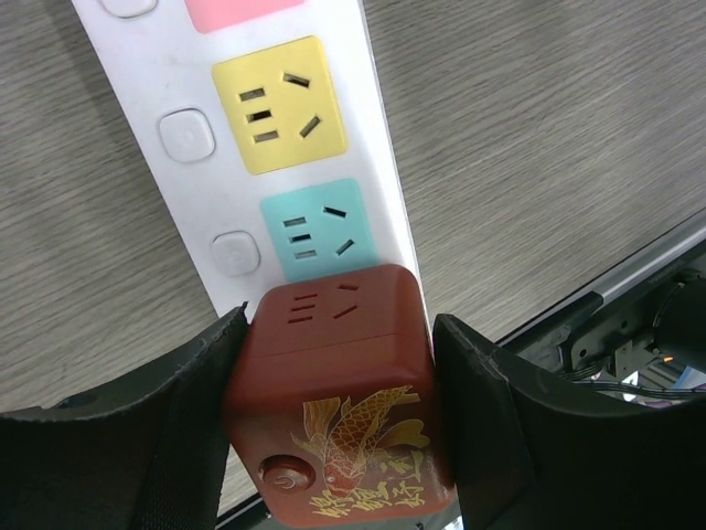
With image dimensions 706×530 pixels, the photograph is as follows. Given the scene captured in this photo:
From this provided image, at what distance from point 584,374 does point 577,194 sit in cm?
13.0

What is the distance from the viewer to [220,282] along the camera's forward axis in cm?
15.4

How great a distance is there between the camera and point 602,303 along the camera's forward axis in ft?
0.98

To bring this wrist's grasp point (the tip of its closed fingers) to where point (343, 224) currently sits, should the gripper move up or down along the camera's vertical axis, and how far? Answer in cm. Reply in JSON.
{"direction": "up", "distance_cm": 3.2}

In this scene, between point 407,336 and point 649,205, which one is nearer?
point 407,336

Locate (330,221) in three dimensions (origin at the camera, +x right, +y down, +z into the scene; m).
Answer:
(-0.008, -0.015, 0.143)

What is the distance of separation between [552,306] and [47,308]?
10.87 inches

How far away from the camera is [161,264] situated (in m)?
0.18

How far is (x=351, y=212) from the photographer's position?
14.2cm

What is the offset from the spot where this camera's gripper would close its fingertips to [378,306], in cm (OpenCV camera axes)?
(1.0, -0.7, -2.4)

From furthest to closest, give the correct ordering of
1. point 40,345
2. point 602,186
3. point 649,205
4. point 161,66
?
point 649,205, point 602,186, point 40,345, point 161,66

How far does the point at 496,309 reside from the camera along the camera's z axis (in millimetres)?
265

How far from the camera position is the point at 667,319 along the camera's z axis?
304mm

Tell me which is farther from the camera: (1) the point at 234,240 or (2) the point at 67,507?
(1) the point at 234,240

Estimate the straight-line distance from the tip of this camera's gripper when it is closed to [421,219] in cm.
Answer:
9.1

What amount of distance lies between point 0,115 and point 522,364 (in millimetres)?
174

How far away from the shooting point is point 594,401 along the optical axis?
2.85 inches

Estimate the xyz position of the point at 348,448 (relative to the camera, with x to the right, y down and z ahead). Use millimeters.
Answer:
(-2, 45, 108)

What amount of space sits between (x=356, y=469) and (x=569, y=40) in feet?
0.75

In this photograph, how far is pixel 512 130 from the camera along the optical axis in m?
0.22

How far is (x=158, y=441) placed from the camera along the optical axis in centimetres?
7.5

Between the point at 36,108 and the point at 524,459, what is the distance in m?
0.17

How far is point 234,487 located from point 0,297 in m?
0.14

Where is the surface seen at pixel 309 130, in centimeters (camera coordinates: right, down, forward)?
(-1.3, -4.1, 13.0)

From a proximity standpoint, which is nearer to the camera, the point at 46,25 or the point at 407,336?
the point at 407,336

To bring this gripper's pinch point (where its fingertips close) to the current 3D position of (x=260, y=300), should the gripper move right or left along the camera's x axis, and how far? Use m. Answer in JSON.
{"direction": "left", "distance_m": 0.027}

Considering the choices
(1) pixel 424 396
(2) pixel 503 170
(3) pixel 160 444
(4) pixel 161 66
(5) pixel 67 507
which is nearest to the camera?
(5) pixel 67 507
